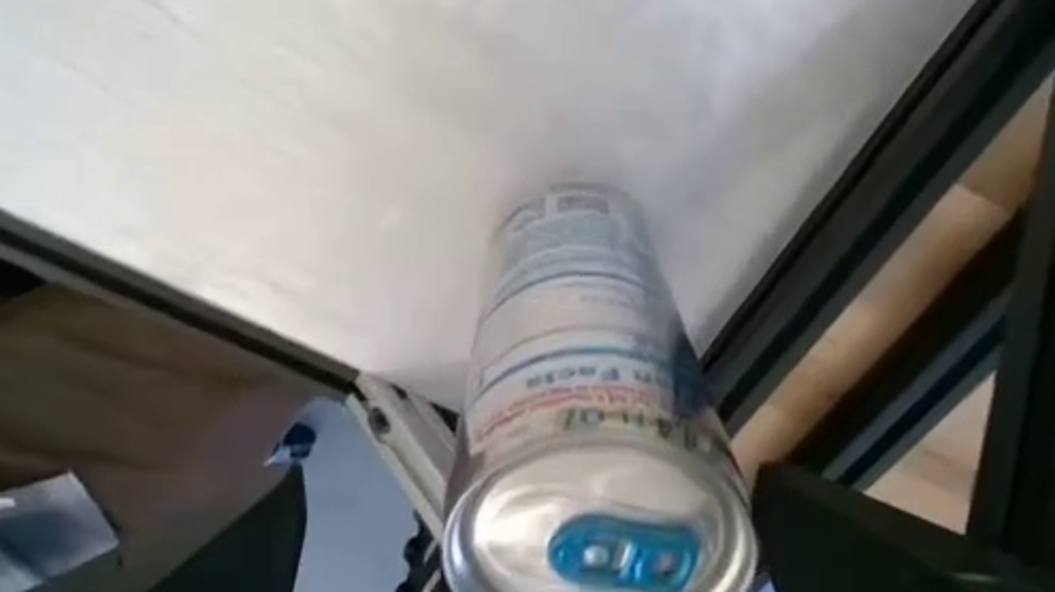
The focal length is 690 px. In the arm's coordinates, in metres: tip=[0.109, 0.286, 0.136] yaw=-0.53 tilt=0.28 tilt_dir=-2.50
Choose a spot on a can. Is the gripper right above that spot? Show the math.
Can: at (597, 522)
Going straight down, the gripper lands at: (542, 491)
Gap right in the picture ~ 0.009 m
Gap up in the picture ~ -0.003 m
Picture right, in the arm's axes = (cos(yaw), sin(yaw)) = (cos(-0.53), sin(-0.53)) = (0.863, -0.506)
Picture up, in the arm's axes = (-sin(yaw), cos(yaw)) = (0.506, 0.863)
Move = gap right * picture right + gap up * picture up = 0.009 * (0.863, -0.506) + (-0.003) * (0.506, 0.863) = (0.006, -0.007) m
Target = tip + move = (0.109, 0.286) + (0.006, -0.007) = (0.115, 0.279) m
Distance to move = sqrt(0.006**2 + (-0.007)**2) = 0.009 m
Lined up (within 0.02 m)? 0.009 < 0.02, so yes
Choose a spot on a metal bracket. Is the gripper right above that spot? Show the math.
Metal bracket: at (399, 418)
Going straight down, the gripper lands at: (542, 491)
Gap right in the picture ~ -0.051 m
Gap up in the picture ~ -0.081 m, ignoring height (the point only appears above the landing spot because of the viewpoint)
Picture right, in the arm's axes = (cos(yaw), sin(yaw)) = (cos(-0.53), sin(-0.53)) = (0.863, -0.506)
Picture up, in the arm's axes = (-sin(yaw), cos(yaw)) = (0.506, 0.863)
Move = gap right * picture right + gap up * picture up = -0.051 * (0.863, -0.506) + (-0.081) * (0.506, 0.863) = (-0.085, -0.044) m
Target = tip + move = (0.109, 0.286) + (-0.085, -0.044) = (0.024, 0.242) m
Distance to move = sqrt((-0.085)**2 + (-0.044)**2) = 0.096 m
Lined up (within 0.02 m)? 0.096 >= 0.02, so no
